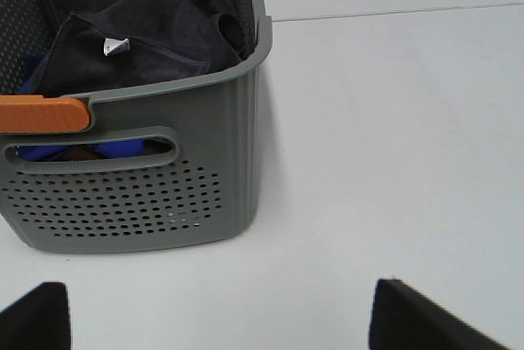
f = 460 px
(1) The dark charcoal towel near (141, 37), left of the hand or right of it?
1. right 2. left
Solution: 2.
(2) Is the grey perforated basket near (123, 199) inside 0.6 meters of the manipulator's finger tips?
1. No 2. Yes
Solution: 2.
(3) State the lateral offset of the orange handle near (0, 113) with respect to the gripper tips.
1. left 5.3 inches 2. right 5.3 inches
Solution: 1.
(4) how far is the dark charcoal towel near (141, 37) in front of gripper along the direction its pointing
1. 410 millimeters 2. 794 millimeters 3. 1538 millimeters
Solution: 1.
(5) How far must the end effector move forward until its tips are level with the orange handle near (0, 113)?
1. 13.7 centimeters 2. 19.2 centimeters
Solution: 2.
